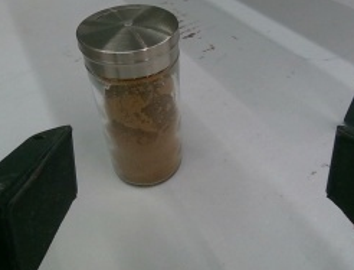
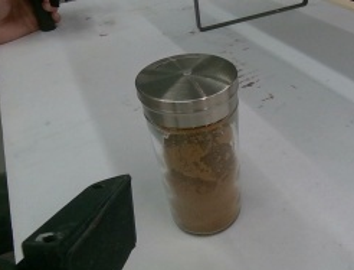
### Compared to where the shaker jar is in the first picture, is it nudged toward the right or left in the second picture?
Right

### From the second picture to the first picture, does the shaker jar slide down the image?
No

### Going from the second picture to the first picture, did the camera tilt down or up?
Down

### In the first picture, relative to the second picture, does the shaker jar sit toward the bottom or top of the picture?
Top

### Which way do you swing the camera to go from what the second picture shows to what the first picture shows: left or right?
Right

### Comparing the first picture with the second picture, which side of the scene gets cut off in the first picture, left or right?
Left

